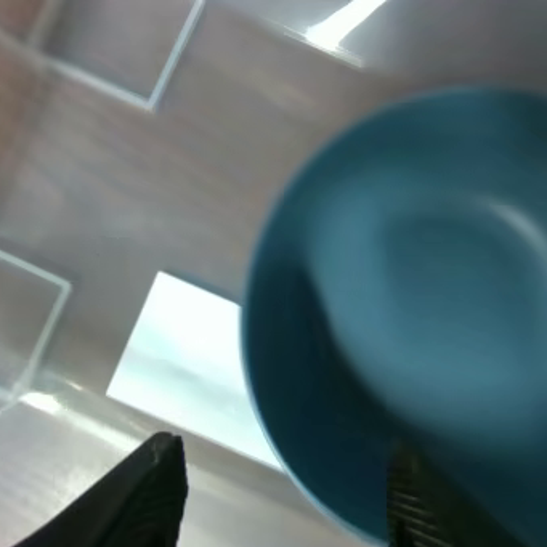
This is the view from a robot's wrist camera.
The dark blue bowl at (485, 315), left or right of the fingertips, and how much? Reply in plain English.

Looks like 96 millimeters to the right.

How far to go forward till I'm level with the dark blue bowl at (485, 315)? Reply in plain English.

Close to 145 millimeters.

